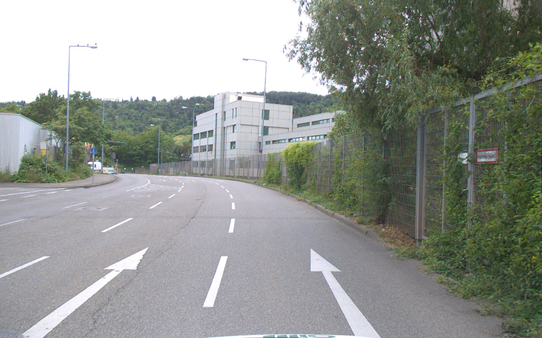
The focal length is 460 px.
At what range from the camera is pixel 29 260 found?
7405mm

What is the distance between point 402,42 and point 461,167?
2.44 meters

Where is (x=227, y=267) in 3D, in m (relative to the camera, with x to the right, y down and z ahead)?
(-0.74, 1.49, 6.99)

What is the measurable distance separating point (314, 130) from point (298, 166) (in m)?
52.9

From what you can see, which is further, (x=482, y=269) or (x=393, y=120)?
(x=393, y=120)

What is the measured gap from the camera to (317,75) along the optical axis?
37.5ft

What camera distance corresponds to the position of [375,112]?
11.6m

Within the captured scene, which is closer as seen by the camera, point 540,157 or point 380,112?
point 540,157

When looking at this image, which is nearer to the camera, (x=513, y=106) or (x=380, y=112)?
(x=513, y=106)

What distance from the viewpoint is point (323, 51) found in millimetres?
10603

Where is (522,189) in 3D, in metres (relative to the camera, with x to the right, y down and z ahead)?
(2.84, 0.26, 5.24)

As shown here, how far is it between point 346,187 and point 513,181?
34.2ft

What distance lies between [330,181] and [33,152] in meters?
29.7

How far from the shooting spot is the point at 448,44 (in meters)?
10.0

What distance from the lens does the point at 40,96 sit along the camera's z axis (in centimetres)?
6668

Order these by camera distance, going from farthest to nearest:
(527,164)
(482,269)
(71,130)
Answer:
(71,130), (482,269), (527,164)

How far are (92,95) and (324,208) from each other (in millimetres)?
48519

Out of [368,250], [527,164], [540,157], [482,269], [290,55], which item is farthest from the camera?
[290,55]

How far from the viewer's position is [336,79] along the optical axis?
1173 cm

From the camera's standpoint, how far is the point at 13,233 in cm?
1012

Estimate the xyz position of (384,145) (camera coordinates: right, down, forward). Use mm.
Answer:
(2824, -527, 11859)

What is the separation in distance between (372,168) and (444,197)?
10.7 ft

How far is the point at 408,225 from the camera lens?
35.2 feet
